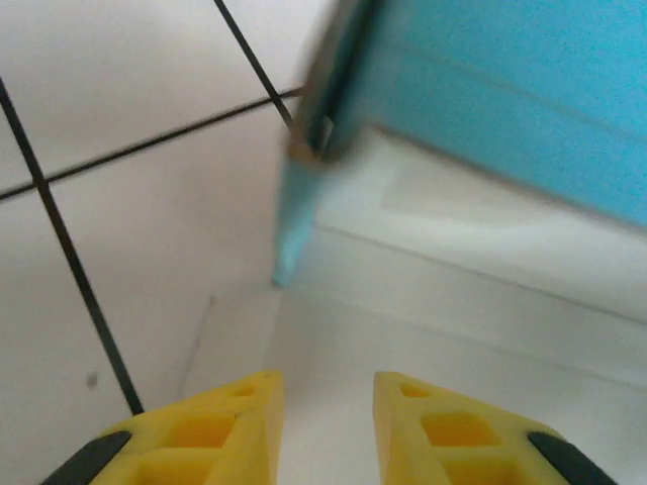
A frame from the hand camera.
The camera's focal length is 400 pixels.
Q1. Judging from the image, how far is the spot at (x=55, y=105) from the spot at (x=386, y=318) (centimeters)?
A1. 15.8

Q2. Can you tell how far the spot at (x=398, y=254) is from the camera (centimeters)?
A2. 16.6

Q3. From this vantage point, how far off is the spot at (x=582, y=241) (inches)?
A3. 7.2

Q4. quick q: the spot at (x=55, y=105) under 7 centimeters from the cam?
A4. no

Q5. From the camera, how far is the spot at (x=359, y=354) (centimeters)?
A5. 15.1

